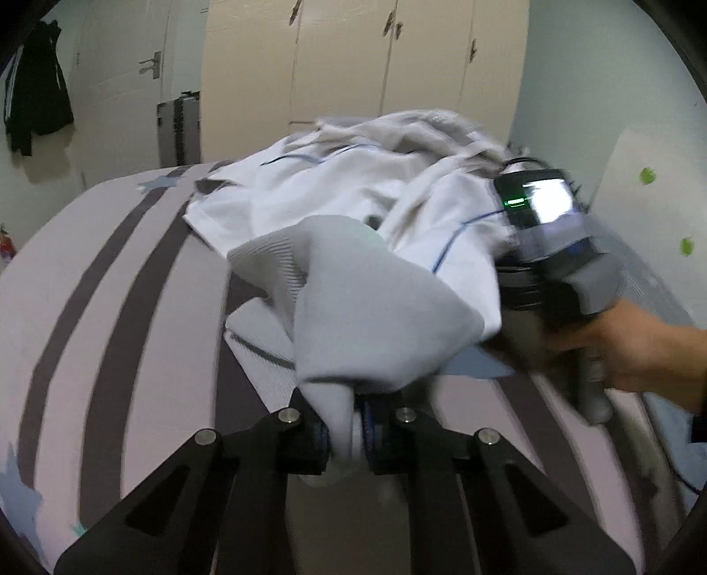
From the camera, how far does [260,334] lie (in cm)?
18.1

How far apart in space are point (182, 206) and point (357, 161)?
0.277 metres

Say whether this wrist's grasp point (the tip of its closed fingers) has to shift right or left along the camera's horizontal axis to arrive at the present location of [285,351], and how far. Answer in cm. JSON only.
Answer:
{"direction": "left", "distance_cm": 4.1}

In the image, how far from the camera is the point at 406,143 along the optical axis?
302 millimetres

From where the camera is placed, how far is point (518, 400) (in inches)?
6.82

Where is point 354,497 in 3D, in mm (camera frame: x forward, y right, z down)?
(117, 4, 116)

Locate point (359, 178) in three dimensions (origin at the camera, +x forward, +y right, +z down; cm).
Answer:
(28.0, 1.4, -12.0)

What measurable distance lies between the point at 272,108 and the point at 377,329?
117.6cm

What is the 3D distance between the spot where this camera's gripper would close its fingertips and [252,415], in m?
0.077

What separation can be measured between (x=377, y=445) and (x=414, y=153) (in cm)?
32.1

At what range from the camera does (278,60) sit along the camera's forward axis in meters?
0.782

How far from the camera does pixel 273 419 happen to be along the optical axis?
0.078 metres

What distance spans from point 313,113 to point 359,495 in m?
1.231

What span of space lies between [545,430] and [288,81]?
1.262 m

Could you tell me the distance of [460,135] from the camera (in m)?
0.319

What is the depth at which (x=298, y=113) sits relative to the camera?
3.174ft

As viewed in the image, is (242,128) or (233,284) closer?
(233,284)

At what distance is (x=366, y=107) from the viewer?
999mm

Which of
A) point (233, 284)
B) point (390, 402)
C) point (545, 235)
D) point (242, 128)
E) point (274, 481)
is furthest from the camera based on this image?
point (242, 128)

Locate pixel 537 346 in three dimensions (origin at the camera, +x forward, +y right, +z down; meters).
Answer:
(0.214, 0.187, 0.057)

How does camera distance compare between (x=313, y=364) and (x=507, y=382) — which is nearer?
(x=313, y=364)

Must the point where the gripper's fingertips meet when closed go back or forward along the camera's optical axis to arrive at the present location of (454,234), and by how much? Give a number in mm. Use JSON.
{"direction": "forward", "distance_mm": 26}

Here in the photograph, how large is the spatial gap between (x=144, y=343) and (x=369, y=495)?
19.7 centimetres

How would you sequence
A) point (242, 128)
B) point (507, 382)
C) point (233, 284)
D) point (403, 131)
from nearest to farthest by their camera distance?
point (507, 382)
point (233, 284)
point (403, 131)
point (242, 128)

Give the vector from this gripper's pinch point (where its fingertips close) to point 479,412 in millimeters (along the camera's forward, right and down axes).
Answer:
(32, 95, 54)

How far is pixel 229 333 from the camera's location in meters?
0.193

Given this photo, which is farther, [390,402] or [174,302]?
[174,302]
